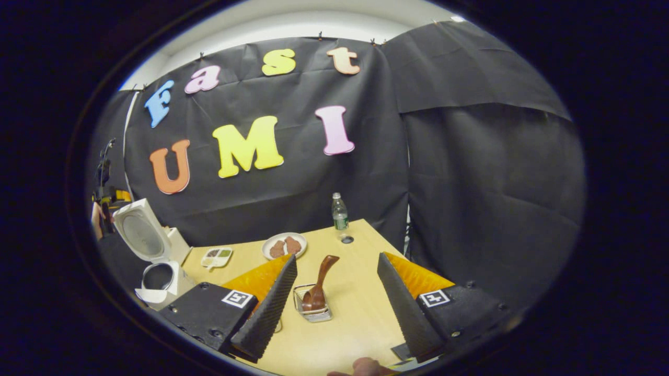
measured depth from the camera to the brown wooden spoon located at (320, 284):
13 inches
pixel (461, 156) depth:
24 inches
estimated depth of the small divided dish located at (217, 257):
22 inches
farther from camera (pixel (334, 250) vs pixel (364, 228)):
pixel (364, 228)
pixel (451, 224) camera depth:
29 inches
